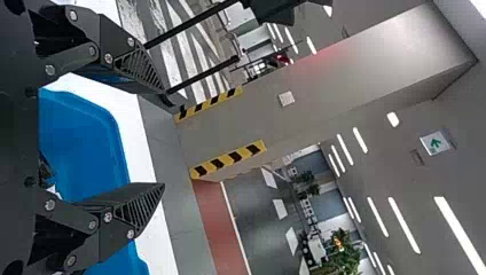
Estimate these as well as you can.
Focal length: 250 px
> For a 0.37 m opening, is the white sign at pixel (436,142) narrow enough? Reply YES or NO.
YES.
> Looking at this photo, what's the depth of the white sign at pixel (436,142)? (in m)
2.79 m.
